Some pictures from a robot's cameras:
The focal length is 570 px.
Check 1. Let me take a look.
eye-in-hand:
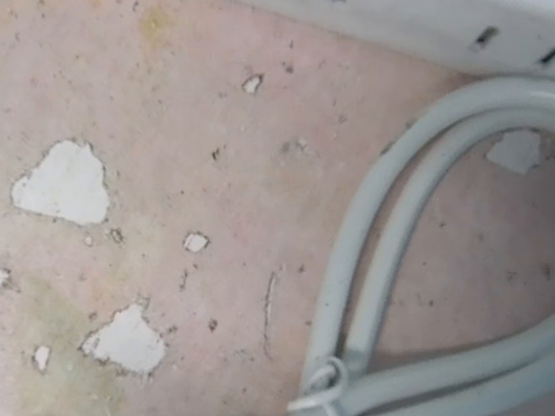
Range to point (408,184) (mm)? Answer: Around 131 mm.
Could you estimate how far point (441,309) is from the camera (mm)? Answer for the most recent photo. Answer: Close to 129 mm.
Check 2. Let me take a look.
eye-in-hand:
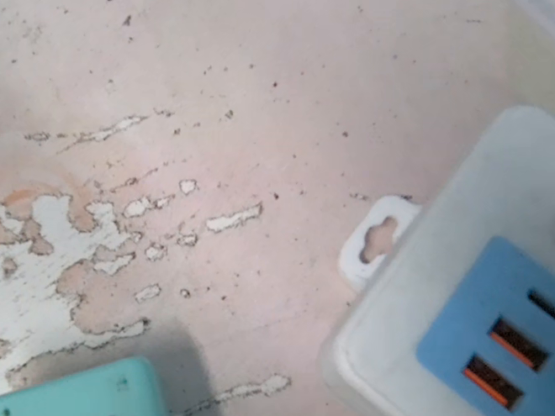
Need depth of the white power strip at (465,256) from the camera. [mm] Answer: Approximately 135 mm.
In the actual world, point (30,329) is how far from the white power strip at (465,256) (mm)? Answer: My estimate is 113 mm.
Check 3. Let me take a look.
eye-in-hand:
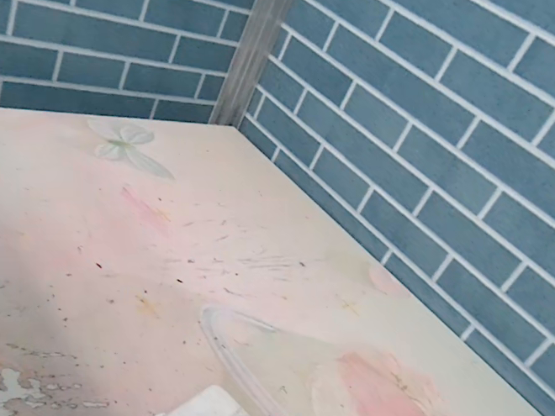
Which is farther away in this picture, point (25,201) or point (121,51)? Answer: It's point (121,51).
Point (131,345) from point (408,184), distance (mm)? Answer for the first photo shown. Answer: Around 69 mm, point to point.
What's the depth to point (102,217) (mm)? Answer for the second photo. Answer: That's 161 mm.
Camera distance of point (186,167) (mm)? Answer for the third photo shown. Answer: About 665 mm from the camera.
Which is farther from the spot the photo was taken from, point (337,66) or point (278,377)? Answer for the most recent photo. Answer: Point (337,66).
